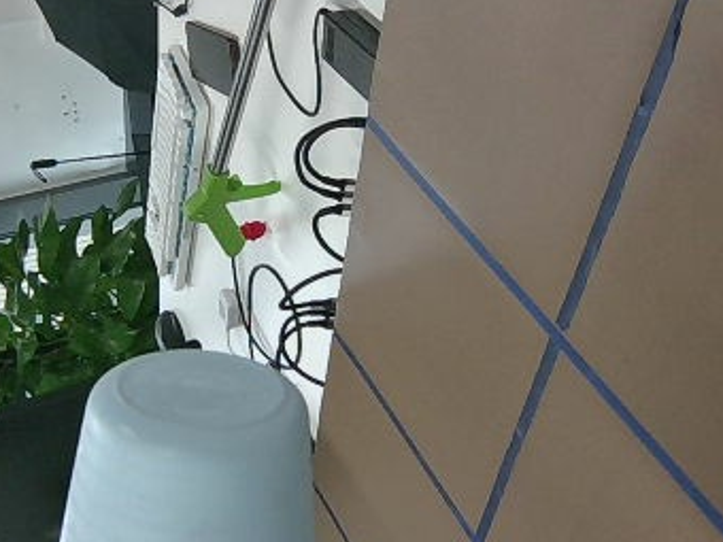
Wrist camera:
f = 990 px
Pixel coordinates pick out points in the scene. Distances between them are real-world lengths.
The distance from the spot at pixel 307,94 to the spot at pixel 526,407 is 46.0 cm.
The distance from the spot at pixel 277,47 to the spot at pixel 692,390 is 64.6 cm.
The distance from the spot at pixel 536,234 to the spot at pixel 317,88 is 42.6 cm.
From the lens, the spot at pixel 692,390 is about 52.6 cm away.
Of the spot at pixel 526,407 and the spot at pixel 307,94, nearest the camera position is the spot at pixel 526,407.
